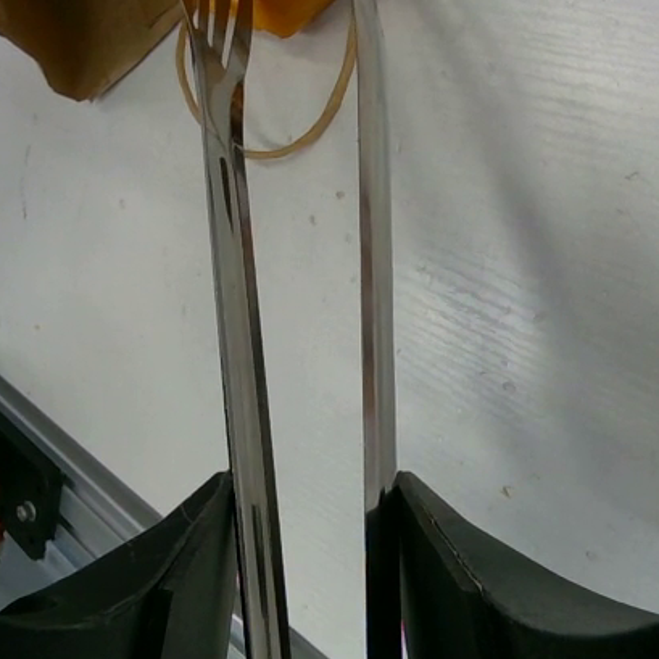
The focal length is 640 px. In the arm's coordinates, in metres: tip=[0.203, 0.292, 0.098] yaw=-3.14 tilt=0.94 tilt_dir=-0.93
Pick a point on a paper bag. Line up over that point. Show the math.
Paper bag: at (87, 33)
Spot straight below the gripper: (477, 399)
Offset right in the image: about -0.201 m
Offset up in the image: about 0.156 m
Image right, in the arm's axes = (cos(yaw), sin(yaw)) = (cos(-3.14), sin(-3.14)) = (-1.000, -0.002)
Image up, in the arm's axes = (-sin(yaw), cos(yaw)) = (0.002, -1.000)
Move = offset right * image right + offset up * image up = -0.201 * (-1.000, -0.002) + 0.156 * (0.002, -1.000) = (0.201, -0.156) m
New position = tip + move = (0.203, 0.292) + (0.201, -0.156) = (0.404, 0.136) m
Distance to move = sqrt(0.201^2 + (-0.156)^2) = 0.254 m
Already lined up (within 0.02 m)? 0.254 >= 0.02, so no
